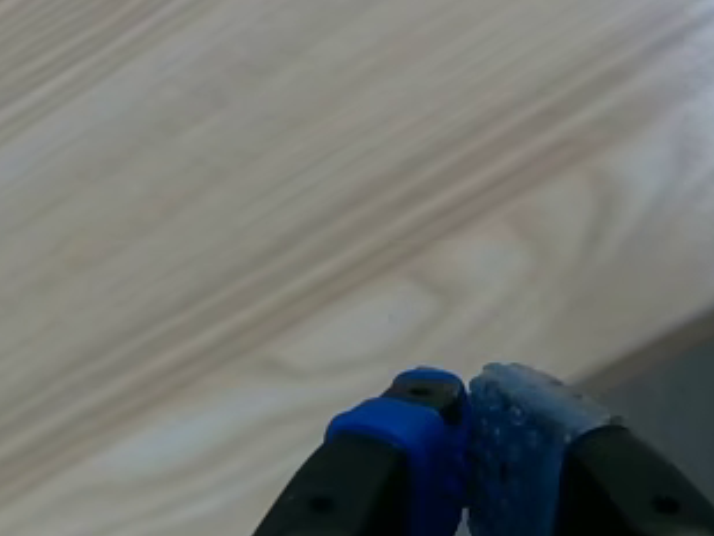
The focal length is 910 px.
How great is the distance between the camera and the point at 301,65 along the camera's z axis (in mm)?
210

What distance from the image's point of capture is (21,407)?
0.21 m

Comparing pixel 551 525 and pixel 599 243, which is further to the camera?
pixel 599 243

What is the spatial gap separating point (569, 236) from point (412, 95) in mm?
48

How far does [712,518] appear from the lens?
82 millimetres

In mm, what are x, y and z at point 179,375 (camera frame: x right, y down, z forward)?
(-38, 23, 195)

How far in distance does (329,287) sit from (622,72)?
0.236 feet

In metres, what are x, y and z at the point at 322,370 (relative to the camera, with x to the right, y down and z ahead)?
(-0.007, 0.021, 0.182)

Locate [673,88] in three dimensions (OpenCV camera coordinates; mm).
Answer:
(60, -34, 175)

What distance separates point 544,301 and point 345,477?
86 mm

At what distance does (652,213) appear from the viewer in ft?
0.55

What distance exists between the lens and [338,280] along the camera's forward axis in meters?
0.19

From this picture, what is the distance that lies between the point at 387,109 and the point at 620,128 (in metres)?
0.05

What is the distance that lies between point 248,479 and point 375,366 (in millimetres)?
35

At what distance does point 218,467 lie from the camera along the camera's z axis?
18.4 centimetres

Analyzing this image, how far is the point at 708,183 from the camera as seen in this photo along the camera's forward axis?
0.17 metres

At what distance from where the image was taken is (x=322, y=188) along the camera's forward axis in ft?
0.65

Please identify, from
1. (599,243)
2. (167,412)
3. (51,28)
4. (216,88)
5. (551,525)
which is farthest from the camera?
(51,28)

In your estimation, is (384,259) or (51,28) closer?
(384,259)

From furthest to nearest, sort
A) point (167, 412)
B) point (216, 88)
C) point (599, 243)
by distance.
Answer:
point (216, 88)
point (167, 412)
point (599, 243)

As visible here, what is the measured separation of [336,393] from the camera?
0.588 feet

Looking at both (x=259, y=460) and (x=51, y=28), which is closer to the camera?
(x=259, y=460)

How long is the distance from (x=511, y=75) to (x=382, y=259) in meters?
0.05
